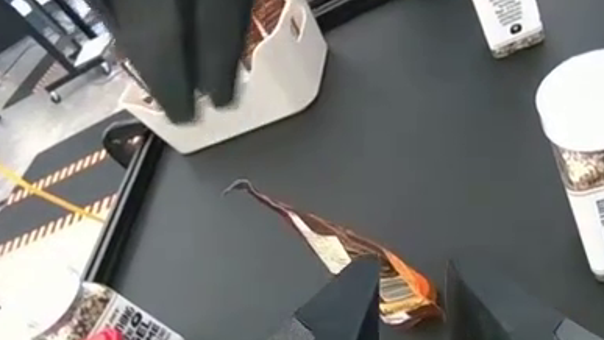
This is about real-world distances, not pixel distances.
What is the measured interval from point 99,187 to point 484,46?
9.142 ft

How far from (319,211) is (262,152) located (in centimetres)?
12.5

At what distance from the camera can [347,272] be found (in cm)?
9.1

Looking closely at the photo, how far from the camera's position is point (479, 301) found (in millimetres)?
78

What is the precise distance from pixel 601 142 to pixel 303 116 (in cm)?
34.5

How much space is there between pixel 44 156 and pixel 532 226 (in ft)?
13.007

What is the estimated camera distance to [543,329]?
0.065 m

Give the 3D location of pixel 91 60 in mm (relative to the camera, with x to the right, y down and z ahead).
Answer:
(-1618, -850, 4218)

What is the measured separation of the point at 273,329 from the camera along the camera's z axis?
1.083ft

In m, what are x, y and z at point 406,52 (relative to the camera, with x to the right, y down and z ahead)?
(0.100, -0.112, 0.477)

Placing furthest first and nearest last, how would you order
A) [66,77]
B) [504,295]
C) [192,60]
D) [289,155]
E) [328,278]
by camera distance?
[66,77]
[289,155]
[328,278]
[192,60]
[504,295]

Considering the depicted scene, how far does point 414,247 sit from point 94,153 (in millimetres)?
3276

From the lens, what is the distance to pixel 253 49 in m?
0.482

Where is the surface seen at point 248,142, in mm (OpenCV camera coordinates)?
(-51, -27, 518)

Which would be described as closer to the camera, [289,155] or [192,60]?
[192,60]

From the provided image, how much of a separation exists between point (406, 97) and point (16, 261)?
2.908 metres

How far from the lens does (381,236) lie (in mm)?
334

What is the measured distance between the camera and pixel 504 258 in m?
0.271

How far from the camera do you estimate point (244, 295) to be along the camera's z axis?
0.368 m

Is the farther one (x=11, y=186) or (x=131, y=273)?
(x=11, y=186)

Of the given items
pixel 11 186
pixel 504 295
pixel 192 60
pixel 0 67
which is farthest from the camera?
pixel 0 67

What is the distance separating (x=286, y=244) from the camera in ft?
1.252

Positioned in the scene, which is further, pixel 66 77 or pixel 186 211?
pixel 66 77
